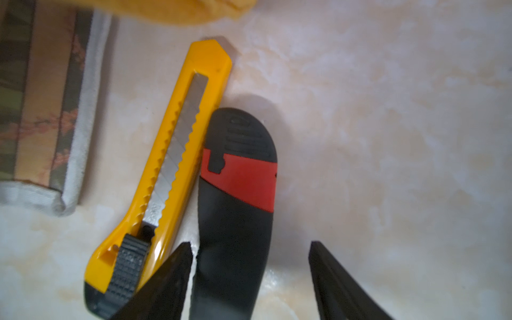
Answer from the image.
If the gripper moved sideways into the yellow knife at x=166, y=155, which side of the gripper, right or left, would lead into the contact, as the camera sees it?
Left
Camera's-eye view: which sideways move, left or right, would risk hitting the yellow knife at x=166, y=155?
Left
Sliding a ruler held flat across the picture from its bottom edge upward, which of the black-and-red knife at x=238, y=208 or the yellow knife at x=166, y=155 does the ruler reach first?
The black-and-red knife
